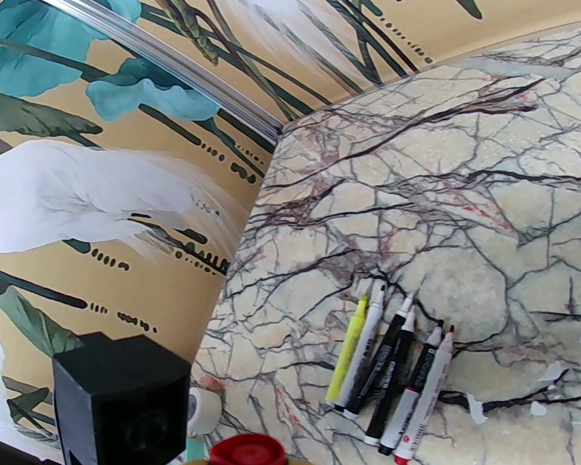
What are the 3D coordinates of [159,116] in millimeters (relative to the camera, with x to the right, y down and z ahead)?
(-246, -224, 719)

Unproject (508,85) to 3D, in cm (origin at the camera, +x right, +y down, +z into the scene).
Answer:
(26.6, -17.7, 39.9)

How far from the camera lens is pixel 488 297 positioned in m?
0.323

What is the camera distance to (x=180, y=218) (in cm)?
73.3

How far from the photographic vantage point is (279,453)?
0.081 m

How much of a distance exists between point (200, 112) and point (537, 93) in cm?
62.6

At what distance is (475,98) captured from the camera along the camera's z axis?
43.5 centimetres

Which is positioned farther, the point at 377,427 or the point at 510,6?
the point at 510,6

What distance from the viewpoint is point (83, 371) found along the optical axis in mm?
110

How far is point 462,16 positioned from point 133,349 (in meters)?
0.547

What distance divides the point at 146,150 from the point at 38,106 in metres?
0.227

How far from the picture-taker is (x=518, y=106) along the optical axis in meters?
0.377

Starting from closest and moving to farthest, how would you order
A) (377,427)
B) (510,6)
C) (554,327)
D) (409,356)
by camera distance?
(554,327)
(377,427)
(409,356)
(510,6)

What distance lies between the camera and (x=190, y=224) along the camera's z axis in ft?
2.443

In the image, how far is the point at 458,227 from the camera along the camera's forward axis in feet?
1.255

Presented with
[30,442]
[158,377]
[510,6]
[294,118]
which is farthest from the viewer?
[294,118]

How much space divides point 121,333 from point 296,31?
1.942 feet

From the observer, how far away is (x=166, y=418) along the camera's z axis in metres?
0.124

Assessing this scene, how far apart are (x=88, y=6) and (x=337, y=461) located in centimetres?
83.7

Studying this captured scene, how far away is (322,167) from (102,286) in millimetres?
421

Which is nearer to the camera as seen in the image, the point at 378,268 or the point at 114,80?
the point at 378,268

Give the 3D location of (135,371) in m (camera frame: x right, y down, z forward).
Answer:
(-0.051, 0.046, 0.120)

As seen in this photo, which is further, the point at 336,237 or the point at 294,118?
the point at 294,118
